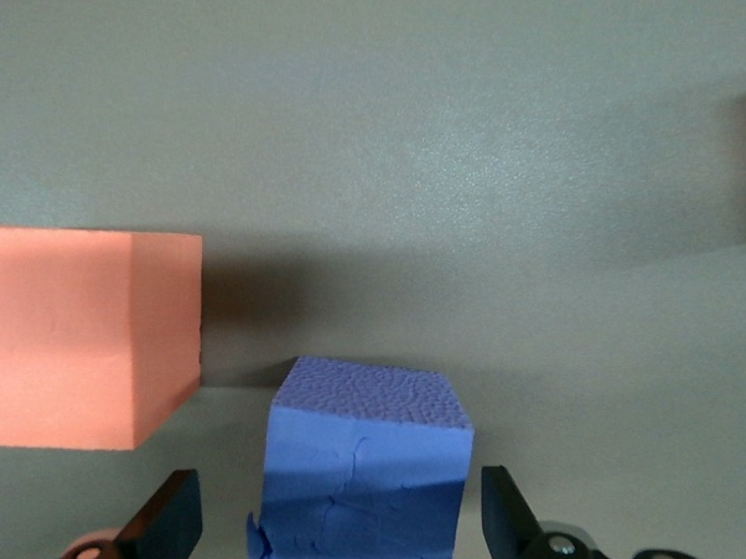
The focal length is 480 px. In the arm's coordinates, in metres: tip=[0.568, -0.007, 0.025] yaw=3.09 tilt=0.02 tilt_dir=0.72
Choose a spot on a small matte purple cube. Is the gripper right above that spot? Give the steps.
Small matte purple cube: pixel (364, 479)
Where the gripper would land: (341, 474)
Gap right in the picture ≈ 0.009 m
Gap up in the picture ≈ 0.012 m
Picture right, in the arm's axes = (cos(yaw), sin(yaw)) = (cos(3.09), sin(3.09)) = (-0.999, 0.052)
Picture up, in the arm's axes = (-sin(yaw), cos(yaw)) = (-0.052, -0.999)
Move = gap right * picture right + gap up * picture up = 0.009 * (-0.999, 0.052) + 0.012 * (-0.052, -0.999) = (-0.010, -0.012) m
Goal = tip + move = (0.568, -0.007) + (-0.010, -0.012) = (0.558, -0.019) m
Length of the move = sqrt((-0.010)^2 + (-0.012)^2) = 0.016 m
Lined up (within 0.02 m)? 0.016 < 0.02, so yes
